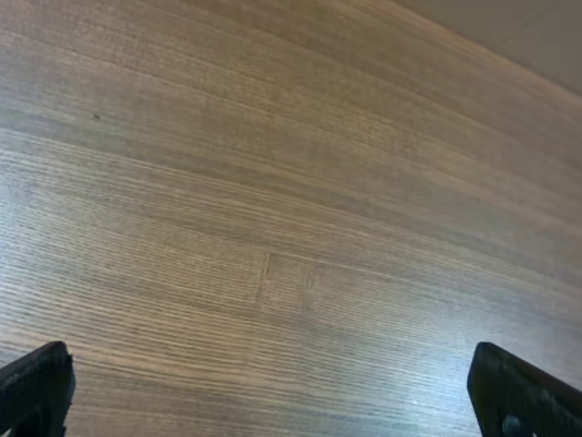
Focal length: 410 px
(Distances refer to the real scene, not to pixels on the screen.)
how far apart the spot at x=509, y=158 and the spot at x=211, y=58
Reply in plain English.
Roughly 30.5 centimetres in a straight line.
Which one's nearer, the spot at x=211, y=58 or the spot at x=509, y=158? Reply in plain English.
Pretty sure it's the spot at x=211, y=58.
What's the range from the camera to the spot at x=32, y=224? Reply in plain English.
About 24.9 centimetres from the camera.
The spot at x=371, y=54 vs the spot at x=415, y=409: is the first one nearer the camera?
No.
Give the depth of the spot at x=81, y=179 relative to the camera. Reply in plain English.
Maybe 26.6 centimetres.
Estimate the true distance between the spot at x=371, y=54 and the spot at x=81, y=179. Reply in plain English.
About 27.4 centimetres, straight-line.
